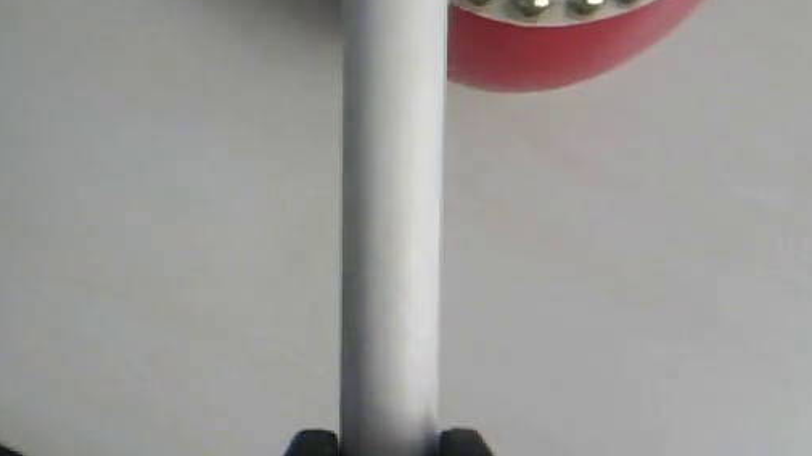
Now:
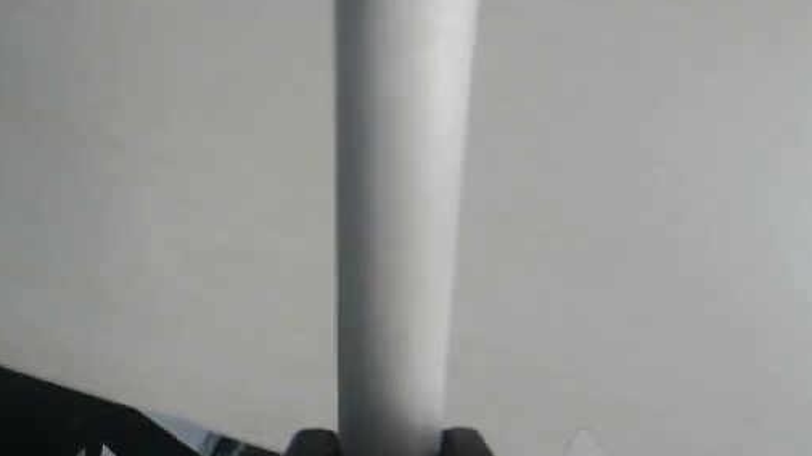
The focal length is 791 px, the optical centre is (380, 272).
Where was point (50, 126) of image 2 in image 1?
[237, 346]
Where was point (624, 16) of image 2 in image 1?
[607, 308]
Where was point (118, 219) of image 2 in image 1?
[266, 414]
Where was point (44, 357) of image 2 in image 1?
out of view
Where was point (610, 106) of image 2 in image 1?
[600, 363]
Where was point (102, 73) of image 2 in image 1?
[279, 315]
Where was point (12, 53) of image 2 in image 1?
[226, 299]
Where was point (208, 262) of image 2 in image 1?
hidden
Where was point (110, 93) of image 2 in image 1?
[281, 329]
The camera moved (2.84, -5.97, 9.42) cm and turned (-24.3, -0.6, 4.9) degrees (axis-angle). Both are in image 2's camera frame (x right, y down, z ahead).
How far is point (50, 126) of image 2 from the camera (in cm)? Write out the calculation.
Same point in image 1: (237, 346)
Lens distortion: small
Corrected for the turn = (237, 346) rotated by (24.3, 0.6, -4.9) degrees = (231, 14)
Disparity in x = 231 − 50 = 181 px
Pixels from centre = 231 − 380 = -149 px
Depth = (focal length × move right − pixels from centre × move ahead) / disparity = (791 × 2.84 − (-149) × 9.42) / 181 = (2246.44 − (-1403.58)) / 181 = 3650.02 / 181 = 20.2 cm
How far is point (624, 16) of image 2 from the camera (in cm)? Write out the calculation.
Same point in image 1: (607, 308)
Lens distortion: small
Corrected for the turn = (607, 308) rotated by (24.3, 0.6, -4.9) degrees = (622, -65)
Disparity in y = -65 − 16 = -81 px
Pixels from centre = -65 − 272 = -337 px
Depth = (focal length × move down − pixels from centre × move ahead) / disparity = (791 × (-5.97) − (-337) × 9.42) / (-81) = (-4722.27 − (-3174.54)) / (-81) = -1547.73 / (-81) = 19.1 cm
